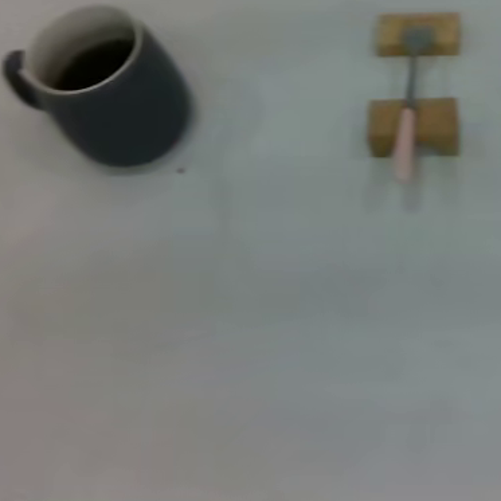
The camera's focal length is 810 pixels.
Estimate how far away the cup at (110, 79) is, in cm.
54.2
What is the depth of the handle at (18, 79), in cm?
54.0
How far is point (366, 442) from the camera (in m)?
0.468
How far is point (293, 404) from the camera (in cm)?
48.5
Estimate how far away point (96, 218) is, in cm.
56.7
